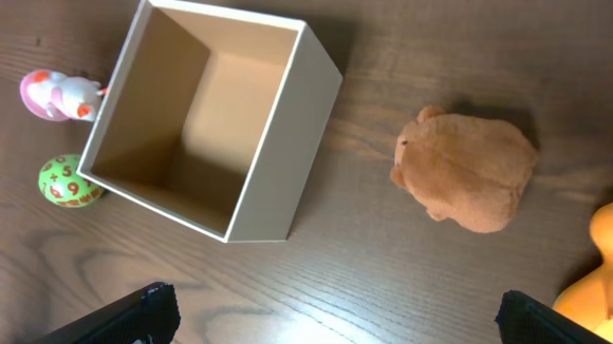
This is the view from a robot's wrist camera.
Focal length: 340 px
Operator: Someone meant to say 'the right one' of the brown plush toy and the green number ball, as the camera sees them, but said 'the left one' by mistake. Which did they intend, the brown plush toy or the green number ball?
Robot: the brown plush toy
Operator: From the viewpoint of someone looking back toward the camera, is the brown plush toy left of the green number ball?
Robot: yes
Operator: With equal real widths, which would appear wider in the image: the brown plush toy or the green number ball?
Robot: the brown plush toy
